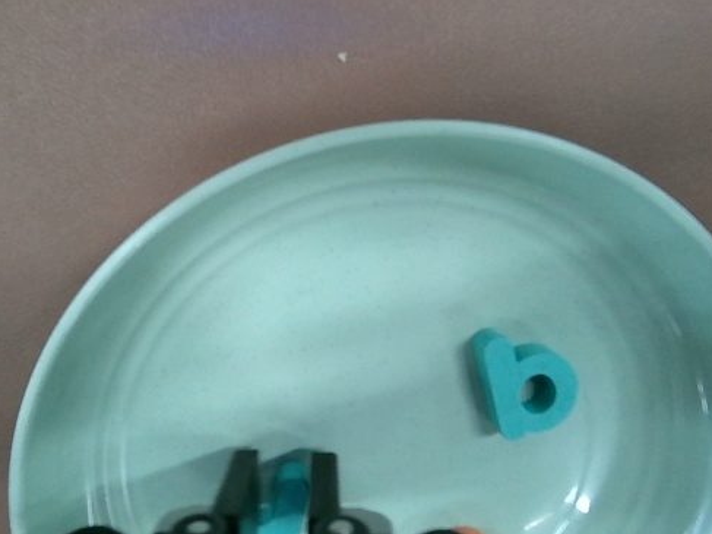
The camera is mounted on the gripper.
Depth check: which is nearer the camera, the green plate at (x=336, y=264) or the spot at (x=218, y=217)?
The spot at (x=218, y=217)

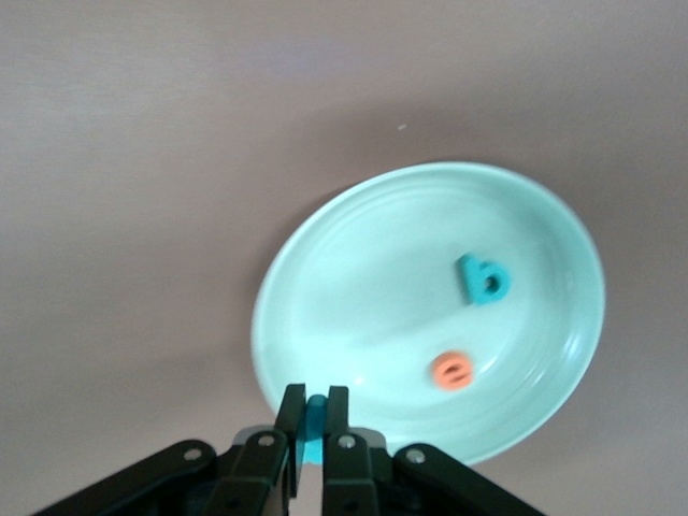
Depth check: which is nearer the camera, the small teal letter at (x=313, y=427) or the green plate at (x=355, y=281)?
The small teal letter

